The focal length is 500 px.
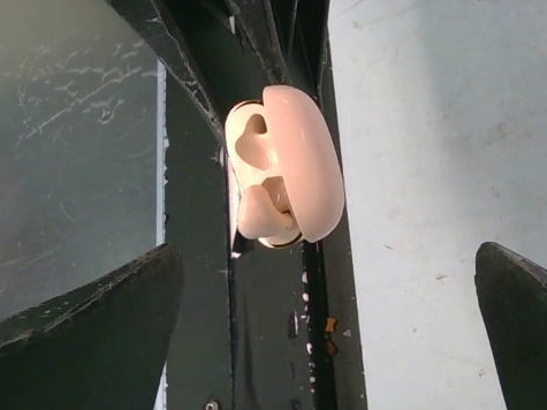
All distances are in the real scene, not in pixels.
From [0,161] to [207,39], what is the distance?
42.5 cm

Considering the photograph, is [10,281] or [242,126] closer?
[242,126]

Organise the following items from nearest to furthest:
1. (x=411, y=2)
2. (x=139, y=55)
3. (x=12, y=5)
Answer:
(x=411, y=2) → (x=139, y=55) → (x=12, y=5)

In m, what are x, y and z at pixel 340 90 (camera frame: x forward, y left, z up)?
(0.359, -0.050, 0.084)

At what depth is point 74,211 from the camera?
46.4cm

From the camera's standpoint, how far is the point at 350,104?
1.157 feet

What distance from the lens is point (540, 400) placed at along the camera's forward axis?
99 mm

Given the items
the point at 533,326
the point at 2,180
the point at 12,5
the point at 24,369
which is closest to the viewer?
the point at 24,369

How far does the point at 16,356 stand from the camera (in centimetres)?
7.8

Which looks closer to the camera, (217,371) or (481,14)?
(481,14)

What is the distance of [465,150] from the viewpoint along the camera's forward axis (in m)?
0.30

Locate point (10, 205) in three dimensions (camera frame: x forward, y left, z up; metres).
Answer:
(0.511, 0.253, 0.000)

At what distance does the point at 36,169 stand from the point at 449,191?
39.4 centimetres

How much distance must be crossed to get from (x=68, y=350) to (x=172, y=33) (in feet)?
0.39

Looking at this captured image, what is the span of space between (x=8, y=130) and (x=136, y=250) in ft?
0.76

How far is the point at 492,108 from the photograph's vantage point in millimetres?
300

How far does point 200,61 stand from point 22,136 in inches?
16.24

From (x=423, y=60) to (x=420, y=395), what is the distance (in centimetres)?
21.8

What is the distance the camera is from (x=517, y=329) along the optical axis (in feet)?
0.36

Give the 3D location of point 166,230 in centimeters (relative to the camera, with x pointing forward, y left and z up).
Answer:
(40.5, 8.3, -2.0)

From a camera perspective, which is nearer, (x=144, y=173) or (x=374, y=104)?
(x=374, y=104)

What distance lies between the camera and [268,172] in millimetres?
174

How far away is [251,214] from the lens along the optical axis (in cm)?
16.9
